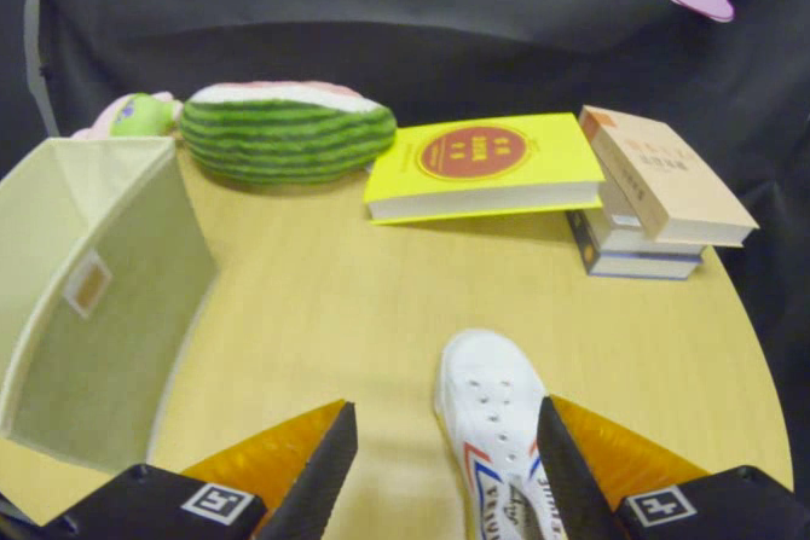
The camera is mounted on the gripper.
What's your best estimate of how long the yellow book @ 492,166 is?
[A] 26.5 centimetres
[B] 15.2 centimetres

A

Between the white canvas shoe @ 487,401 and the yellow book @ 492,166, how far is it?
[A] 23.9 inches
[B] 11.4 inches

B

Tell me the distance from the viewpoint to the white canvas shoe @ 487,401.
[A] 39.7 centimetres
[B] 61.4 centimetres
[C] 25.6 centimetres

C

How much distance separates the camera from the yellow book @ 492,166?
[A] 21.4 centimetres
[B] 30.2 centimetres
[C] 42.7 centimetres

C

